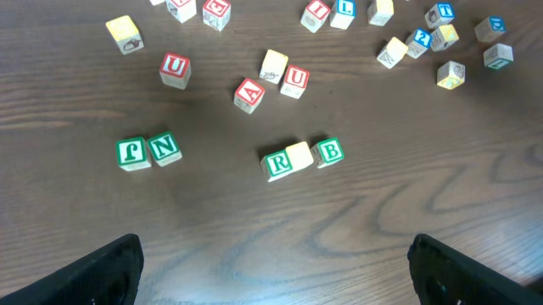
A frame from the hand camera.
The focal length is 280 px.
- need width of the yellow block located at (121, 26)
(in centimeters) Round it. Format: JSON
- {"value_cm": 3}
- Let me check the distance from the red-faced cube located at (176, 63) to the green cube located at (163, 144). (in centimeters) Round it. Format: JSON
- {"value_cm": 11}
